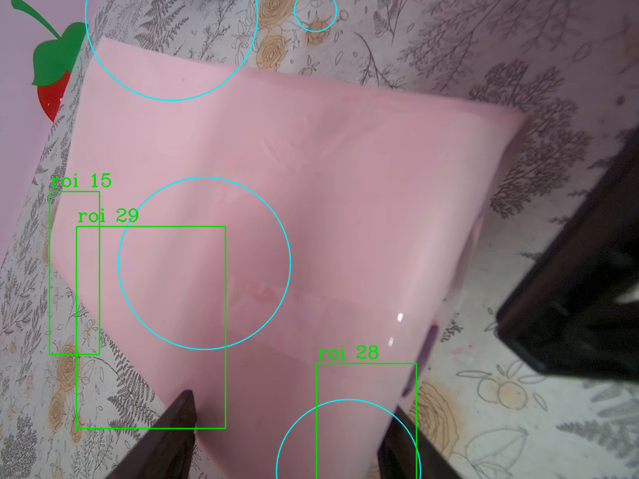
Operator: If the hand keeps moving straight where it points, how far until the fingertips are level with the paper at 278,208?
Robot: 0.025 m.
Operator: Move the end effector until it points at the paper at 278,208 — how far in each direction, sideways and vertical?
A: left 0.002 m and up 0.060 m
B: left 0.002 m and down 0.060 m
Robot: A
